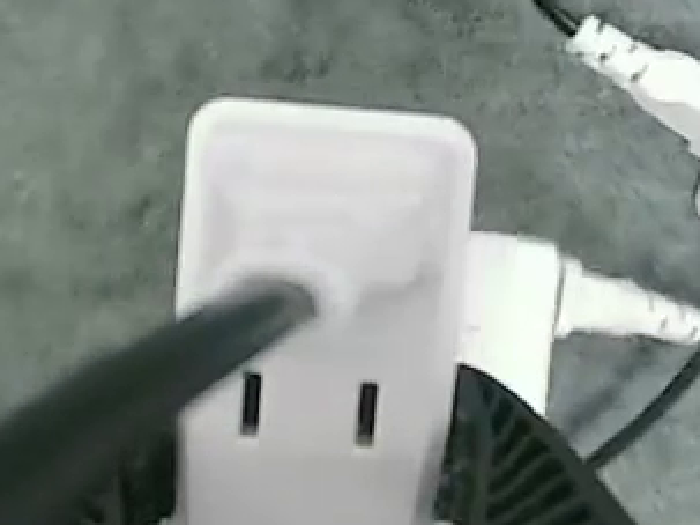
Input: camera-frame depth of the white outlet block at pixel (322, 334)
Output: About 11.5 centimeters.
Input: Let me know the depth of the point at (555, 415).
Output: About 21.7 centimeters.
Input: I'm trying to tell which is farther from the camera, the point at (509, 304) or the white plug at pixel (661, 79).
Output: The white plug at pixel (661, 79).
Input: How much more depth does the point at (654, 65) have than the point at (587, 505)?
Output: About 10.6 centimeters.
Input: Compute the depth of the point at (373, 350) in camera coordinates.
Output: About 11.6 centimeters.
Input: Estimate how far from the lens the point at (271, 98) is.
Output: About 20.9 centimeters.
